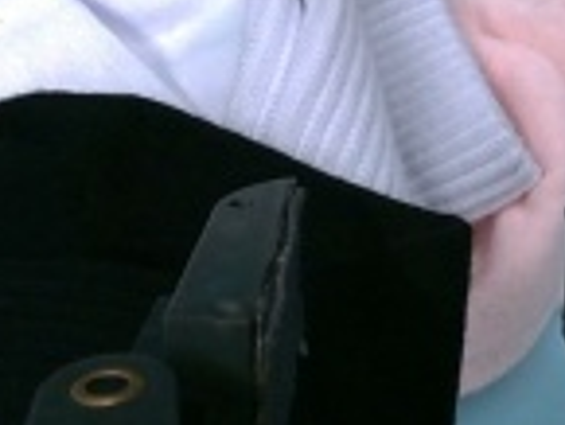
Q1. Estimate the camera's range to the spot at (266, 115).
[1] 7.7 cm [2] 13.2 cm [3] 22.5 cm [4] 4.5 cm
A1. 2

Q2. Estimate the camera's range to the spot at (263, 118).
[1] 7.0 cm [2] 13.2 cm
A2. 2

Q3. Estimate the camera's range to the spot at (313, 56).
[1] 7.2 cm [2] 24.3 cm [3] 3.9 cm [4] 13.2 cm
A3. 4

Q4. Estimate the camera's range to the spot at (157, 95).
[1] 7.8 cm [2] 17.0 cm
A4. 2

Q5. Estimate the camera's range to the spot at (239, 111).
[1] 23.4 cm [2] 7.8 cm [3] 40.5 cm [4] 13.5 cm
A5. 4

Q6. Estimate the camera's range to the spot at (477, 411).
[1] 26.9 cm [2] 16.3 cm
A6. 2

